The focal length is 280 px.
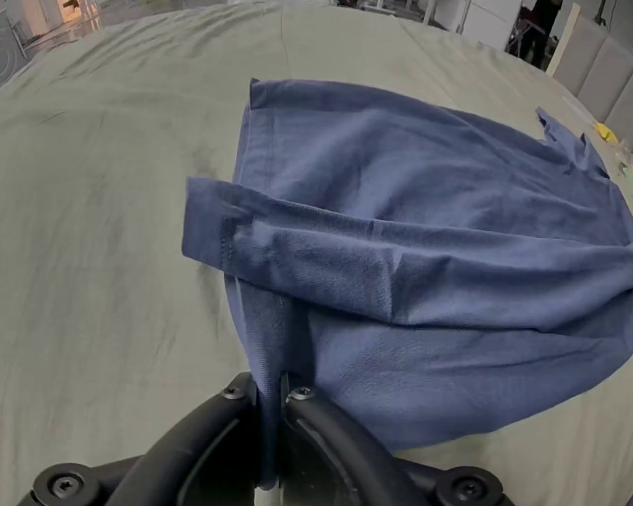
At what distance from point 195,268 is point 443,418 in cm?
16.5

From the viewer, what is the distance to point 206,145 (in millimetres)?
212

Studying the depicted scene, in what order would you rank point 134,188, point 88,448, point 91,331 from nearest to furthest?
point 88,448
point 91,331
point 134,188

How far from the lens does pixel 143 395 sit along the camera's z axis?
0.377 feet

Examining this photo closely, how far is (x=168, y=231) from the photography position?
6.51 inches

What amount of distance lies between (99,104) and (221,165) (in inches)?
9.01

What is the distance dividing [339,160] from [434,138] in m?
0.105

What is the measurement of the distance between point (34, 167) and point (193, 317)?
266 mm

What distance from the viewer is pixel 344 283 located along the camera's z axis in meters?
0.142

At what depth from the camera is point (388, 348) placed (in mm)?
136

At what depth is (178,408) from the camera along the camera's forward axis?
11.6 cm

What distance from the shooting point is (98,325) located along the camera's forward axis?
0.127 metres

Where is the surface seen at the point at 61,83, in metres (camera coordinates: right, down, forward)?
(-0.434, -0.313, 0.280)

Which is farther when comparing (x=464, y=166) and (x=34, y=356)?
(x=464, y=166)

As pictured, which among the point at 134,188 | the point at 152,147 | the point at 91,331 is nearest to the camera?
the point at 91,331

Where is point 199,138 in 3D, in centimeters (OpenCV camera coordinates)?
(-10.0, -10.3, 21.6)

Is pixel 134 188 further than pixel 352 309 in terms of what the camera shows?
Yes

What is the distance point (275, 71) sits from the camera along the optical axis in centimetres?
29.8

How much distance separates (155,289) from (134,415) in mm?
76

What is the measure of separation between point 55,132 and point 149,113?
5.39 inches

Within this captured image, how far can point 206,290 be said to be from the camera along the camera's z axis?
0.151 m

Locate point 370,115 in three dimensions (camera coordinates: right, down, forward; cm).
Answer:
(5.2, -12.1, 22.7)

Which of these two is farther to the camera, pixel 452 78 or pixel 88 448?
pixel 452 78
